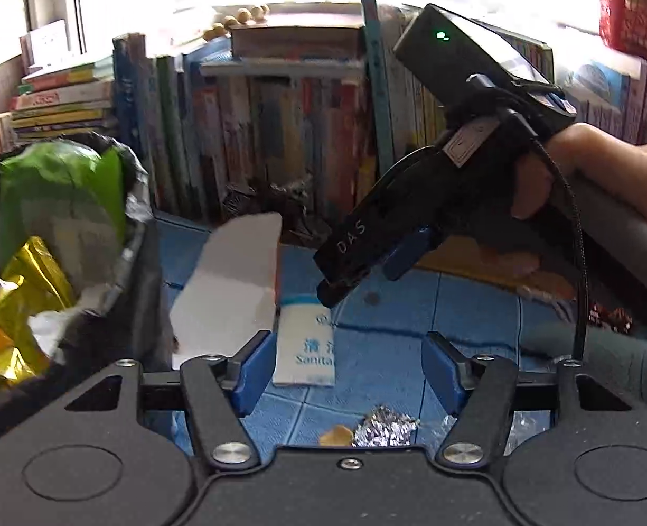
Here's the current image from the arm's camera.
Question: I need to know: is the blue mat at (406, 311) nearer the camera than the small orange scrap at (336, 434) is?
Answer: No.

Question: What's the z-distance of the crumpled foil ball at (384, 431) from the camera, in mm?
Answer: 330 mm.

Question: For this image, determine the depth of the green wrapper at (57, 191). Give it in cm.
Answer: 28 cm.

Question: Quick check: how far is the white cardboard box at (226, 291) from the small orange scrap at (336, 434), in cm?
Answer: 21 cm.

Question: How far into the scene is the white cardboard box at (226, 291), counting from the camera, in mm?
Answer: 450 mm.

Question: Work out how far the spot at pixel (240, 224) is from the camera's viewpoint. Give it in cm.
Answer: 44 cm.

